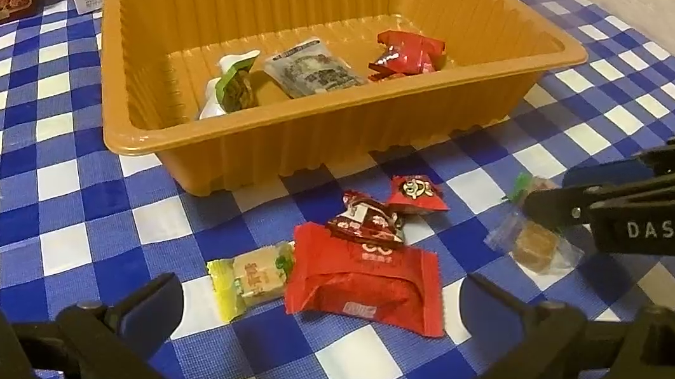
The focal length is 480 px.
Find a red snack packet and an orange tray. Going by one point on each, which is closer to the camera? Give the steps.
Red snack packet: pixel (372, 282), depth ≈ 18.6 cm
Orange tray: pixel (170, 25), depth ≈ 33.8 cm
Compare the depths: 18.6 < 33.8
Closer: red snack packet
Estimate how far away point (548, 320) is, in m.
0.09
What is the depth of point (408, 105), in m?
0.24
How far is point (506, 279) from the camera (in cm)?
21.2
